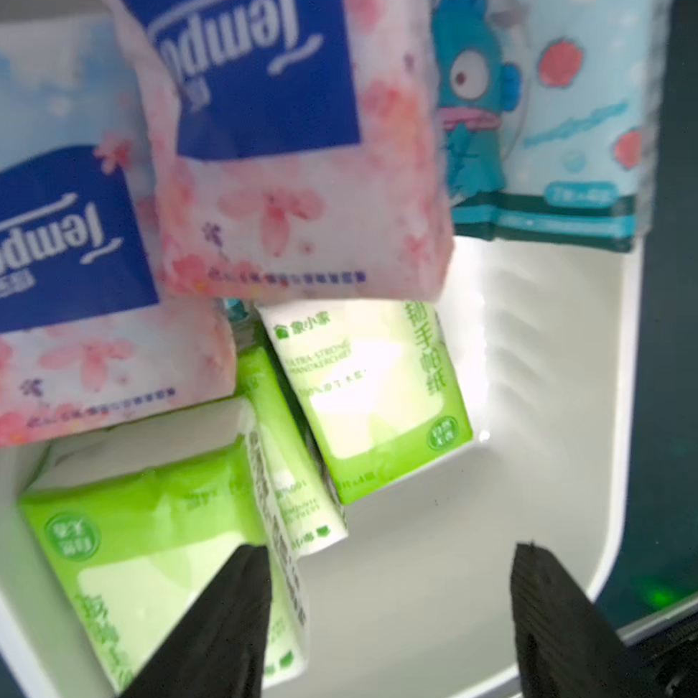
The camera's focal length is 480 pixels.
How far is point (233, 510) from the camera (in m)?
0.11
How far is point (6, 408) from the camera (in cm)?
9.3
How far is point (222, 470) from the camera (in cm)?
11.1
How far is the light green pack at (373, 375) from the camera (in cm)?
13.9
